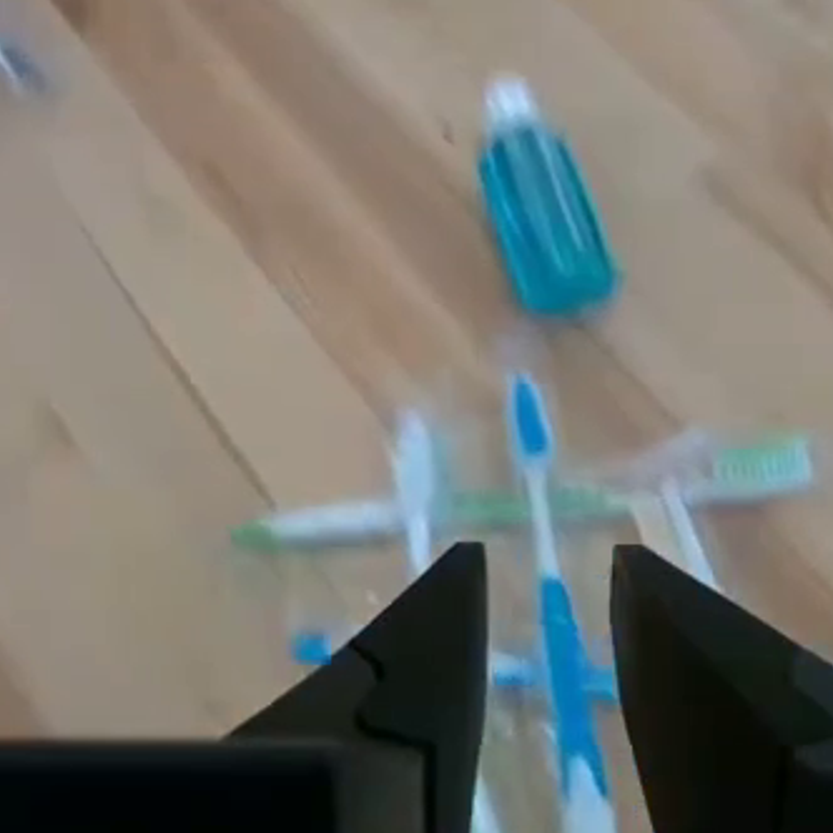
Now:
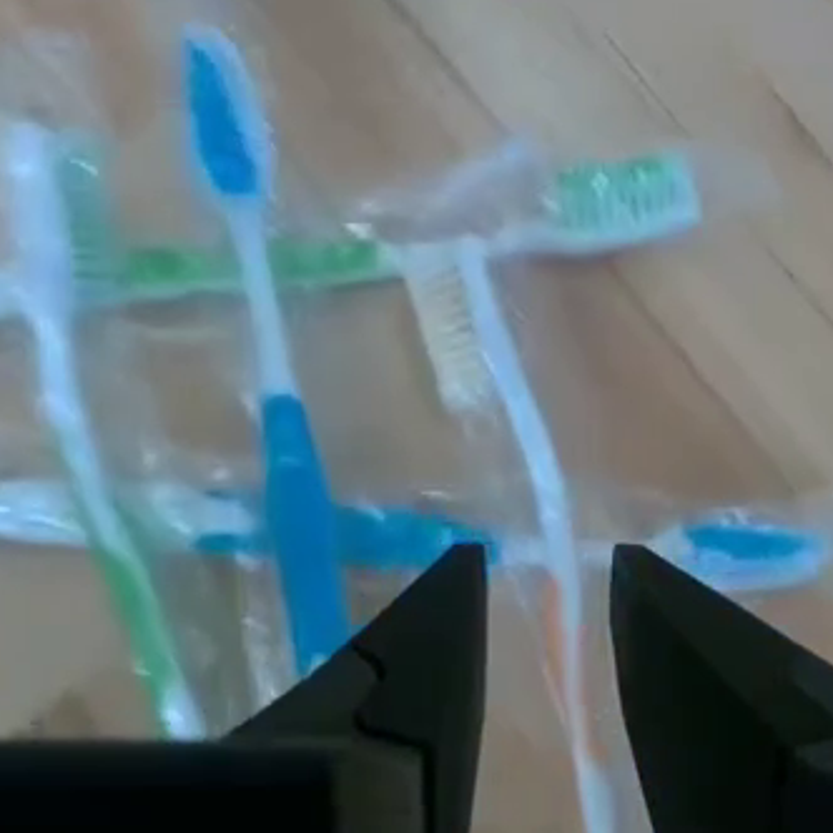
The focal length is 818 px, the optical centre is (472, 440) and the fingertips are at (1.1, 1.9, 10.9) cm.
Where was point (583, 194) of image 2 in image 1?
[738, 463]
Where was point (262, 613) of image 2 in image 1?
[534, 738]
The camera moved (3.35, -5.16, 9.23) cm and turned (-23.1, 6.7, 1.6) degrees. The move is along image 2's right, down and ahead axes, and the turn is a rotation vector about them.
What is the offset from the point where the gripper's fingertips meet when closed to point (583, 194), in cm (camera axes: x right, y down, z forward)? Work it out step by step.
In image 1: (738, 463)
Lens distortion: small
Without the rotation = (738, 463) rotated by (23.1, -6.7, -1.6) degrees = (646, 116)
Parallax in y = 116 - 194 = -78 px
Pixels from centre = 116 - 440 = -324 px
Depth = (focal length * move down - pixels from centre * move ahead) / parallax = (818 * (-5.16) - (-324) * 9.23) / (-78) = (-4220.88 - (-2990.52)) / (-78) = -1230.36 / (-78) = 15.8 cm
Right of the camera = (x - centre x) * depth / focal length = (583 - 472) * 15.8 / 818 = 2.1 cm
Down from the camera = (y - centre y) * depth / focal length = (194 - 440) * 15.8 / 818 = -4.8 cm
From the fingertips = (right, down, depth) - fingertips = (2.1, -4.8, 15.8) - (1.1, 1.9, 10.9) = (1.0, -6.7, 4.9) cm
Would closing now pinch that exact spot? no
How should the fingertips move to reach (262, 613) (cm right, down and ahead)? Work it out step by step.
In image 1: (534, 738)
Lens distortion: small
Without the rotation = (534, 738) rotated by (23.1, -6.7, -1.6) degrees = (439, 395)
Parallax in y = 395 - 613 = -218 px
Pixels from centre = 395 - 440 = -45 px
Depth = (focal length * move down - pixels from centre * move ahead) / parallax = (818 * (-5.16) - (-45) * 9.23) / (-218) = (-4220.88 - (-415.35)) / (-218) = -3805.53 / (-218) = 17.5 cm
Right of the camera = (x - centre x) * depth / focal length = (262 - 472) * 17.5 / 818 = -4.5 cm
Down from the camera = (y - centre y) * depth / focal length = (613 - 440) * 17.5 / 818 = 3.7 cm
From the fingertips = (right, down, depth) - fingertips = (-4.5, 3.7, 17.5) - (1.1, 1.9, 10.9) = (-5.6, 1.8, 6.6) cm
Would closing now pinch that exact spot? no
